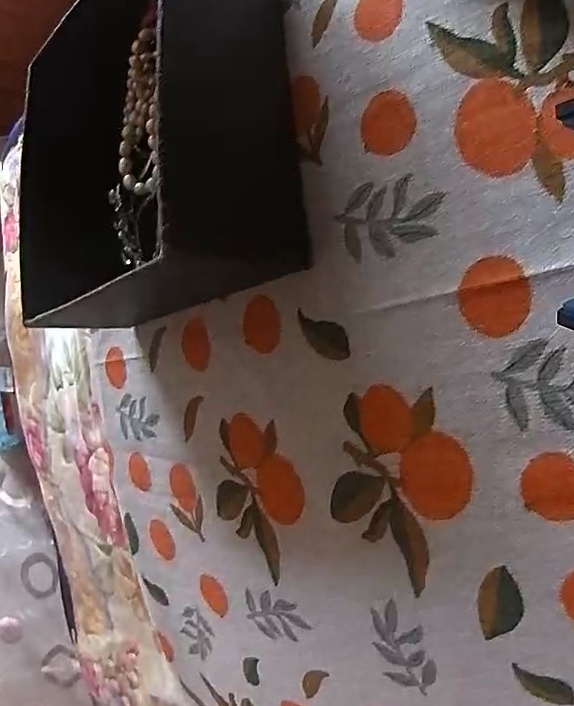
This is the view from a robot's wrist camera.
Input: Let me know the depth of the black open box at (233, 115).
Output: 16.6 centimetres
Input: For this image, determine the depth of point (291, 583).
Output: 21.0 centimetres
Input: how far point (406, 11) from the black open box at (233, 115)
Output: 6.3 centimetres
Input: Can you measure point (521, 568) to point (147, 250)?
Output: 18.8 centimetres
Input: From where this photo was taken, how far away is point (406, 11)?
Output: 15.2 centimetres
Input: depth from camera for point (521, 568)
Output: 14.3 centimetres
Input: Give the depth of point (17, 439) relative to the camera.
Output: 172.1 centimetres
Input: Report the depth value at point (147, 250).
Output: 24.3 centimetres
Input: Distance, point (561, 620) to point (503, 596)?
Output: 1.8 centimetres
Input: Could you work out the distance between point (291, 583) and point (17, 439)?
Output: 176.0 centimetres
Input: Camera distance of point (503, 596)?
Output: 14.8 centimetres
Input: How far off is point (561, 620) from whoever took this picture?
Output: 13.6 centimetres
